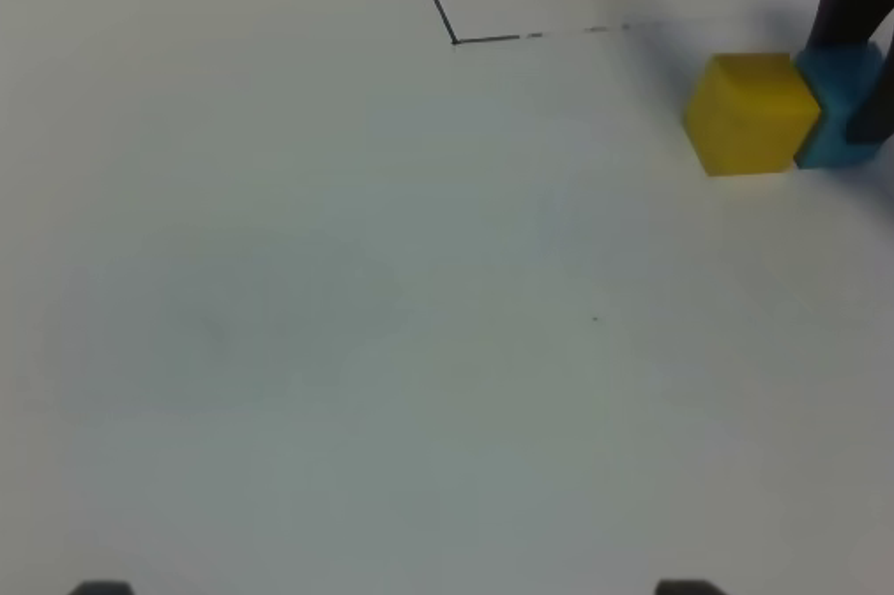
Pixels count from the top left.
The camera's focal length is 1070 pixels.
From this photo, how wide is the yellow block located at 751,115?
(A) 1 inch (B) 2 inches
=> (B)
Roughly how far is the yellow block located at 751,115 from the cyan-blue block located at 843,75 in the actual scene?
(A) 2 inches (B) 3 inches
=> (A)
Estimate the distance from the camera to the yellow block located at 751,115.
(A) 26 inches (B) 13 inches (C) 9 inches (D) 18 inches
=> (D)
